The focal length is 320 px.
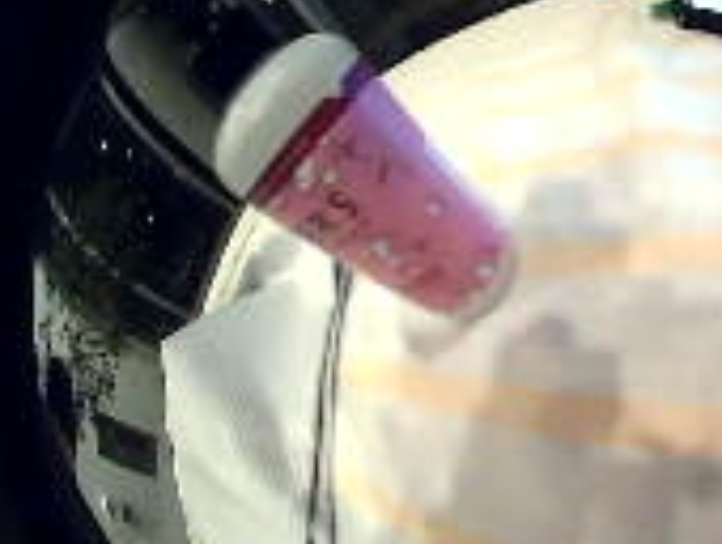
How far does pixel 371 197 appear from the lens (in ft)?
0.349

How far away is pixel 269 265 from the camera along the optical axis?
1.228 feet

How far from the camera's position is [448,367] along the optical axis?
0.149 meters

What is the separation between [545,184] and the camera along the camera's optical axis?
0.149 meters

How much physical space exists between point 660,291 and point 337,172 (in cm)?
12.2

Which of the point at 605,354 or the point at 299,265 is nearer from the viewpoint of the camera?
the point at 605,354

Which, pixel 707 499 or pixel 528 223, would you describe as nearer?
pixel 707 499

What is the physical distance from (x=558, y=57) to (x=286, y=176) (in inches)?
9.59

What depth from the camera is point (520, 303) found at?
131 millimetres

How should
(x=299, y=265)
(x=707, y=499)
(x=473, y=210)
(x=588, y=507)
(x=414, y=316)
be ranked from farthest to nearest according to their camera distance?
(x=299, y=265)
(x=414, y=316)
(x=473, y=210)
(x=588, y=507)
(x=707, y=499)

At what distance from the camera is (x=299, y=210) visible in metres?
0.110

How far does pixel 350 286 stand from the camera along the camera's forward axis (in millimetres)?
245

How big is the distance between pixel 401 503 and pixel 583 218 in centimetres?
16.7

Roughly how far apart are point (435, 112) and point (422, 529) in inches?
12.42

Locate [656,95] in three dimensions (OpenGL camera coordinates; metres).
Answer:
(0.151, 0.112, -0.117)

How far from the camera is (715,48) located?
93 mm

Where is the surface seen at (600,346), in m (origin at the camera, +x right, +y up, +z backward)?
(0.086, -0.028, -0.094)

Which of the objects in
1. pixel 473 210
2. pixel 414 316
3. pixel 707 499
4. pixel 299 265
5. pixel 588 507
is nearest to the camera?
pixel 707 499

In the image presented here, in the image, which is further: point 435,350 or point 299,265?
point 299,265

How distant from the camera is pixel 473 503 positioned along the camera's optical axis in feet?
0.363

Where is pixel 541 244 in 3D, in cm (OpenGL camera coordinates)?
(8.2, 1.4, -13.5)

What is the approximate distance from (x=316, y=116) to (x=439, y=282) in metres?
0.075
